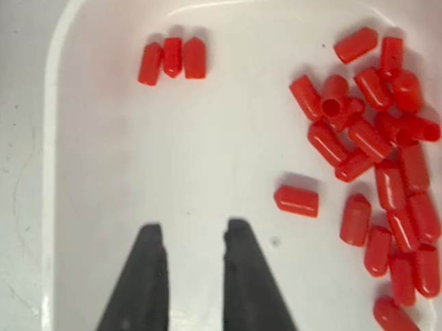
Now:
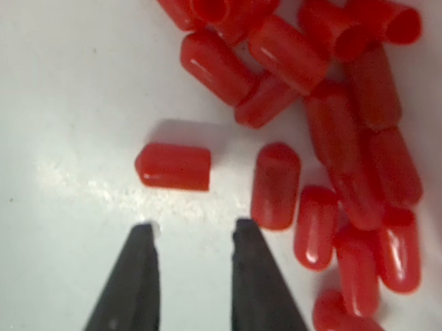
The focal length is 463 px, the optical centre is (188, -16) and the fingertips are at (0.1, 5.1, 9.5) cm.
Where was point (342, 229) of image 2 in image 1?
[394, 251]
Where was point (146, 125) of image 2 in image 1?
[279, 174]
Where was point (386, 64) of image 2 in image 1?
[422, 153]
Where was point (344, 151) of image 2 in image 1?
[396, 202]
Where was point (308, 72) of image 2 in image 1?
[379, 152]
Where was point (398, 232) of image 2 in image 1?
[426, 255]
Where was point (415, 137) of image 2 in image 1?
[437, 198]
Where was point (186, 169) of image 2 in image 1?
[303, 203]
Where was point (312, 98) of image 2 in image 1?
[380, 168]
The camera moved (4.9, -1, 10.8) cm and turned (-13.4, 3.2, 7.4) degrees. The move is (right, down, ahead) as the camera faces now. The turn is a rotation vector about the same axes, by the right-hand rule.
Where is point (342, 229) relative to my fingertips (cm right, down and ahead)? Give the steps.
Match in image 1: (394, 251)
Lens distortion: small
With the camera's turn undone = (394, 251) rotated by (13.4, -3.2, -7.4) degrees = (369, 95)
Parallax in y = 95 - 229 = -134 px
Pixels from centre = 95 - (-16) = 111 px
Depth = (focal length * move down - pixels from centre * move ahead) / parallax = (463 * (-1) - 111 * 10.8) / (-134) = (-463 - 1198.8) / (-134) = -1661.8 / (-134) = 12.4 cm
Right of the camera: about 4.1 cm
Down from the camera: about 6.1 cm
Offset = (right, down, depth) - fingertips = (4.1, 6.1, 12.4) - (0.1, 5.1, 9.5) = (4.0, 1.0, 2.9) cm
Would closing now pinch that exact spot? no
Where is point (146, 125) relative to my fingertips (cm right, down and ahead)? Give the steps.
Match in image 1: (279, 174)
Lens distortion: small
With the camera's turn undone = (279, 174) rotated by (13.4, -3.2, -7.4) degrees = (263, 45)
Parallax in x = 263 - 146 = 117 px
Pixels from centre = 263 - 188 = 75 px
Depth = (focal length * move right - pixels from centre * move ahead) / parallax = (463 * 4.9 - 75 * 10.8) / 117 = (2268.7 - 810) / 117 = 1458.7 / 117 = 12.5 cm
Right of the camera: about -1.1 cm
Down from the camera: about 3.5 cm
Offset = (right, down, depth) - fingertips = (-1.1, 3.5, 12.5) - (0.1, 5.1, 9.5) = (-1.2, -1.6, 3.0) cm
Would closing now pinch that exact spot? no
